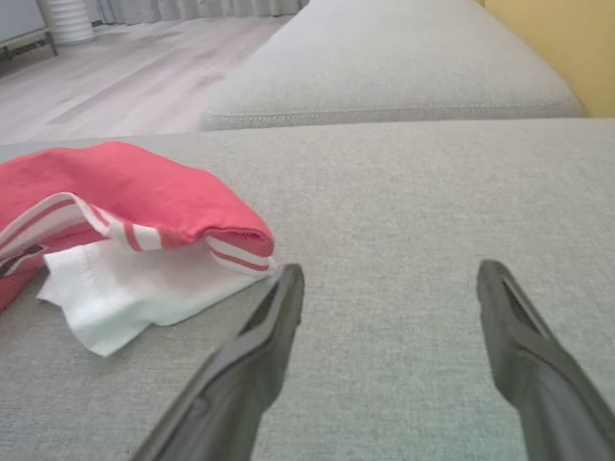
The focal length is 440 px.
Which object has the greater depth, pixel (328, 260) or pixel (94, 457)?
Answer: pixel (328, 260)
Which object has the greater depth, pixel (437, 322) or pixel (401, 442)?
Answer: pixel (437, 322)
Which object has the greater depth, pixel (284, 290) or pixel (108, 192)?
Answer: pixel (108, 192)
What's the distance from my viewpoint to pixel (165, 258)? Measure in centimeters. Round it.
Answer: approximately 22 centimetres
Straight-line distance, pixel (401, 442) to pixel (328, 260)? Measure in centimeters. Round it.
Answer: approximately 11 centimetres
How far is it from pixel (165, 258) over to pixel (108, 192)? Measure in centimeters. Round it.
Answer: approximately 5 centimetres
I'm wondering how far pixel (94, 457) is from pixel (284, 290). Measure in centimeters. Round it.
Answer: approximately 12 centimetres
